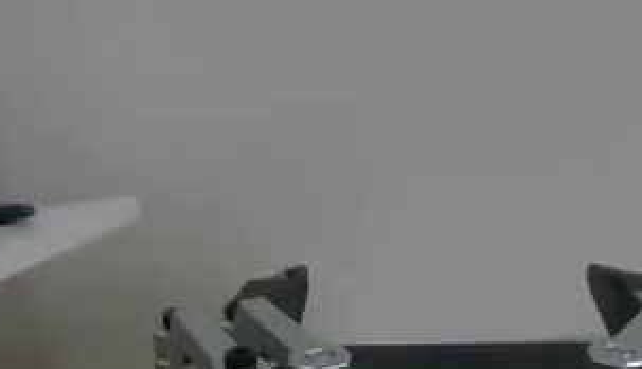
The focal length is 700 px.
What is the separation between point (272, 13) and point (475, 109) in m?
0.220

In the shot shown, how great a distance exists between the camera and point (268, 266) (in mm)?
741

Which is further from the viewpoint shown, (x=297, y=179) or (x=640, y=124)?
(x=297, y=179)

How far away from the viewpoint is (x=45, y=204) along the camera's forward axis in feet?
2.620

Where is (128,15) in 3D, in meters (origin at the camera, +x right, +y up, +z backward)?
(-0.194, 0.173, -0.727)

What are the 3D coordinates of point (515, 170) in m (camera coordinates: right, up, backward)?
(0.186, 0.013, -0.647)

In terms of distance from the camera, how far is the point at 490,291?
2.228 feet

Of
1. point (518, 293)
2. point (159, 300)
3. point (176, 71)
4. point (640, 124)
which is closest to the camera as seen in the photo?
point (640, 124)

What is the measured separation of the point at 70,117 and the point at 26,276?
0.191 m

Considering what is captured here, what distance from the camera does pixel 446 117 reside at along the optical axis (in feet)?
2.151

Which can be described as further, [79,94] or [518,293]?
[79,94]

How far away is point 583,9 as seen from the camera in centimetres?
59.8

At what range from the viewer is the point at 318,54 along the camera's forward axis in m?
0.678

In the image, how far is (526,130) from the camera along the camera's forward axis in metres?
0.636

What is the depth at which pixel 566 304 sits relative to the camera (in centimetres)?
66.0

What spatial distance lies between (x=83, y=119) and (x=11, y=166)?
4.08 inches

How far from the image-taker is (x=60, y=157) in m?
0.783

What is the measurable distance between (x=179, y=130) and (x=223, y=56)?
9.2cm

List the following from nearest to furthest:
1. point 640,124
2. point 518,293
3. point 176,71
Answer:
1. point 640,124
2. point 518,293
3. point 176,71

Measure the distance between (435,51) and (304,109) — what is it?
142mm

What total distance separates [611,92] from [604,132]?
0.038 metres

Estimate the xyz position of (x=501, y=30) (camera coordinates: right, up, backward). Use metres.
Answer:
(0.168, 0.143, -0.623)

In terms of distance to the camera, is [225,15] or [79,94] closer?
[225,15]
